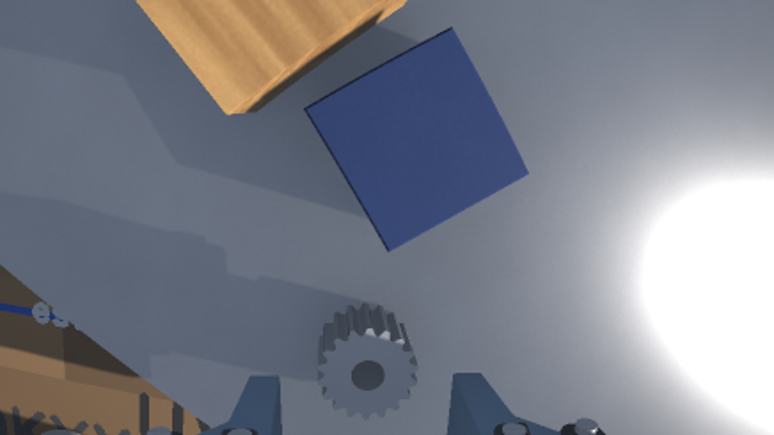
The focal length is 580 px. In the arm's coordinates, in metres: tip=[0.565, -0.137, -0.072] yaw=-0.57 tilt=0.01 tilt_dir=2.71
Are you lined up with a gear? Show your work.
Gear: at (368, 375)
Spot straight below the gripper: (364, 404)
Gap right in the image ≈ 0.001 m
Gap up in the image ≈ 0.003 m
Image right, in the arm's axes = (cos(yaw), sin(yaw)) = (cos(-0.57), sin(-0.57)) = (0.842, -0.540)
Image up, in the arm's axes = (-sin(yaw), cos(yaw)) = (0.540, 0.842)
Move = gap right × image right + gap up × image up = 0.001 × (0.842, -0.540) + 0.003 × (0.540, 0.842) = (0.002, 0.002) m
Target = tip + move = (0.565, -0.137) + (0.002, 0.002) = (0.567, -0.135) m
Length of the move = √(0.002² + 0.002²) = 0.003 m
Lined up (within 0.02 m)? 0.003 < 0.02, so yes
